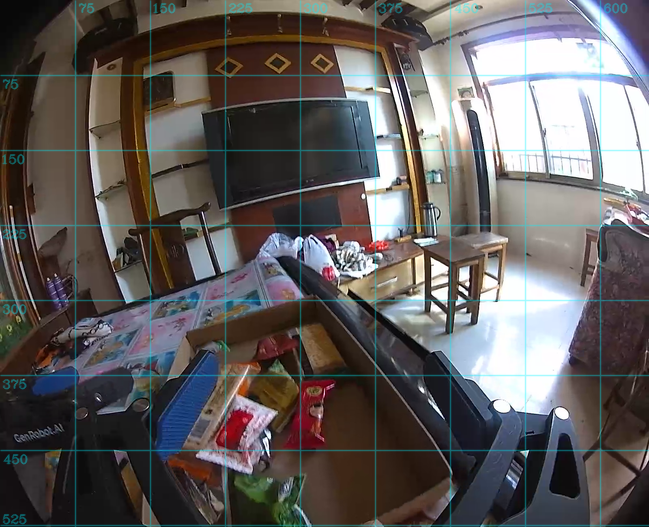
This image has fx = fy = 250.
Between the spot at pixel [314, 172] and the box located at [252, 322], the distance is 5 ft.
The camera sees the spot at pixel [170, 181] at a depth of 4 ft.
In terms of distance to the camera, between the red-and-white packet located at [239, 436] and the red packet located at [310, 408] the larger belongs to the red packet.
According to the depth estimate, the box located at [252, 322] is 1 ft from the camera.
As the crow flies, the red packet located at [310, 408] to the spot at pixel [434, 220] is 7 ft.
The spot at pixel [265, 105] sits 4 ft from the camera.
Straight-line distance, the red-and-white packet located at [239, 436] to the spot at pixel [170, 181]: 6 ft.
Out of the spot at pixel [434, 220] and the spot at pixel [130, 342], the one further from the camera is the spot at pixel [434, 220].
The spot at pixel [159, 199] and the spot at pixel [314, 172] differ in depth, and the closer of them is the spot at pixel [159, 199].
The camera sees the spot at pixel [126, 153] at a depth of 4 ft.
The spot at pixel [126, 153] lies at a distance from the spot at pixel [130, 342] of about 5 ft.
